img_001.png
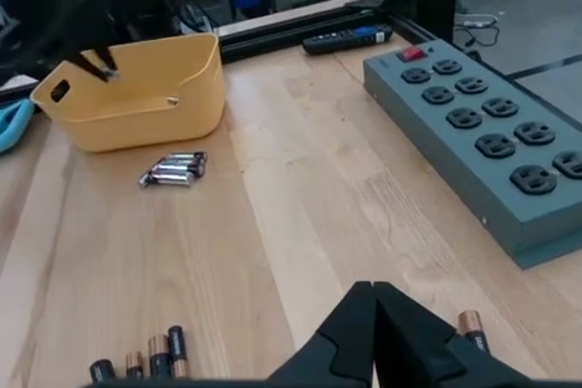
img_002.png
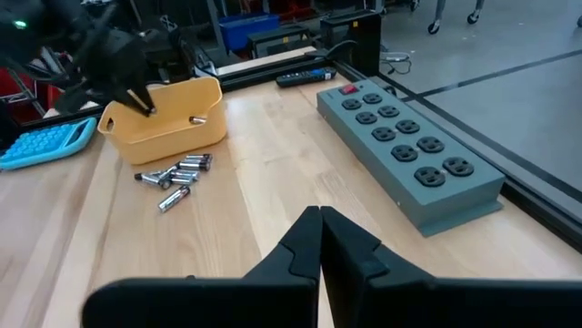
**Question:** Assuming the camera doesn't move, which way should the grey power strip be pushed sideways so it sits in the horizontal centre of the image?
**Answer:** left

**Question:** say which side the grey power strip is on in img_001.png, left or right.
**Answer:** right

